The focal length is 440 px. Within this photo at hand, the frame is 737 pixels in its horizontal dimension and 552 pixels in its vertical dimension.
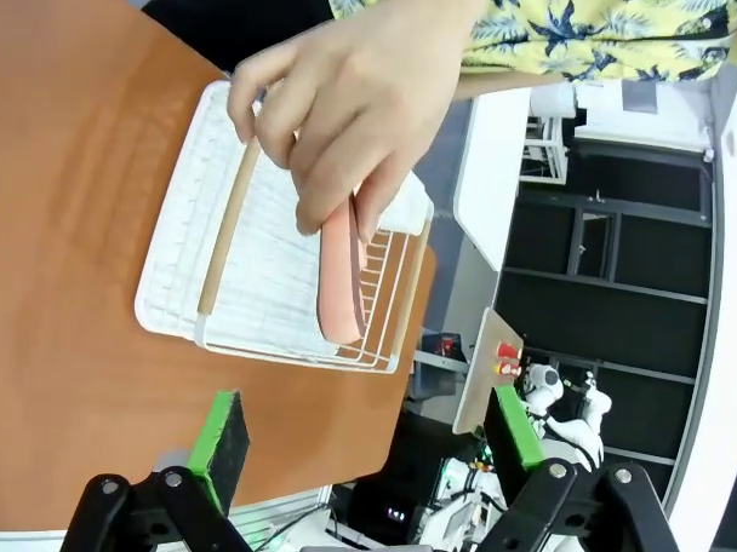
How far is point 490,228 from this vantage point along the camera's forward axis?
1415 mm

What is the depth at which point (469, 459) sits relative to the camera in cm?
212.9

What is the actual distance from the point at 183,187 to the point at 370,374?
59.8 centimetres

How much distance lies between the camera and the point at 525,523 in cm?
8.7

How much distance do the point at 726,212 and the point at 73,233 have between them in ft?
15.995

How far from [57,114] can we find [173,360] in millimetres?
318

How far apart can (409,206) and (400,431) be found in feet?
5.194

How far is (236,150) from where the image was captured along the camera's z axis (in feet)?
1.772

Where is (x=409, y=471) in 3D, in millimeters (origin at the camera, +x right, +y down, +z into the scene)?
(190, 901, 1890)

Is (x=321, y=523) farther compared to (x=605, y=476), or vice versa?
(x=321, y=523)

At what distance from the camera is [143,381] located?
1.522 feet

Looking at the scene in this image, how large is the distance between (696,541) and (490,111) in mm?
4300

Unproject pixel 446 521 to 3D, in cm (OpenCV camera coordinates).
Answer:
(39.5, 122.1, 193.8)

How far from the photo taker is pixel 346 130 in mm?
238

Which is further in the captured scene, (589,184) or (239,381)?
(589,184)

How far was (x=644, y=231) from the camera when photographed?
161.12 inches

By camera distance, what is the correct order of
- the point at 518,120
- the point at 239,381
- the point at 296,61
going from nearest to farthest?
the point at 296,61
the point at 239,381
the point at 518,120

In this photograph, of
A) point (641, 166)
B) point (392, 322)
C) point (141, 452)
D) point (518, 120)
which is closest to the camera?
point (141, 452)

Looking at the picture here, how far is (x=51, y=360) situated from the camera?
361 mm

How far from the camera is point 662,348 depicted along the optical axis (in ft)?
12.154

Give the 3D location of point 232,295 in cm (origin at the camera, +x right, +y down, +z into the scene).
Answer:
(-18.2, 2.7, 56.8)

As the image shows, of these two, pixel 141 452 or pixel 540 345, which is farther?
pixel 540 345

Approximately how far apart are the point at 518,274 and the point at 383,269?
4.287 metres
